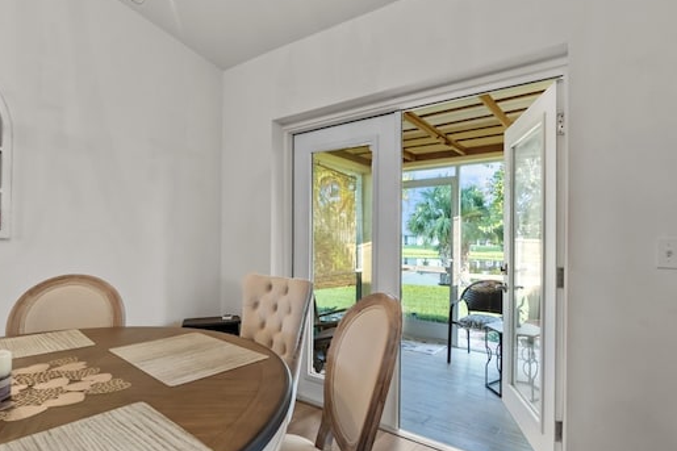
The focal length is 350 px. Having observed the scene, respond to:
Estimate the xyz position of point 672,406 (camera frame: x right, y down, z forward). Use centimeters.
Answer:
(132, 72, 126)

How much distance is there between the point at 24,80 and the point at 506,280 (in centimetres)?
328

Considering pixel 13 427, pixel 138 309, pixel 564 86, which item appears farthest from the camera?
pixel 138 309

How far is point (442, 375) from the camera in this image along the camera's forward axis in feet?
10.4

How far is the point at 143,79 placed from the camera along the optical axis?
2794mm

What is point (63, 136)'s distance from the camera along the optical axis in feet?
7.86

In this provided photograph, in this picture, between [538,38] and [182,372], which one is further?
[538,38]

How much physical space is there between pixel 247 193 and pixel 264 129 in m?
0.55

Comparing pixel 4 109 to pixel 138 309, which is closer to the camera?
pixel 4 109

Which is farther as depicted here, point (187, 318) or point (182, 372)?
point (187, 318)

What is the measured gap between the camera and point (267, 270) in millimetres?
2809

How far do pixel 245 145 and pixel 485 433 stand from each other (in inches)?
110

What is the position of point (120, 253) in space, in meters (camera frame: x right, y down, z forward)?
(-1.54, 0.20, 2.61)

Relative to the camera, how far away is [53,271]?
230cm

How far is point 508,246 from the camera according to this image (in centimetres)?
237

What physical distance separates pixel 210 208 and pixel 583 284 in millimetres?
2791

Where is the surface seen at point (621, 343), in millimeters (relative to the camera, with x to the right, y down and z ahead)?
(1206, 504, 1383)

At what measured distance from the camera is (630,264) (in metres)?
1.38

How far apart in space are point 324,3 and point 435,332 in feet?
12.5

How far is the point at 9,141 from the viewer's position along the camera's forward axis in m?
2.18

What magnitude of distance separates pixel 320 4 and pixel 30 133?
76.1 inches

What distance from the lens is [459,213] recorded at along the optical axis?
4464 millimetres

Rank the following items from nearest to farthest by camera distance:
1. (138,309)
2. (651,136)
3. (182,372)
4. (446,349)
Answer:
(182,372), (651,136), (138,309), (446,349)
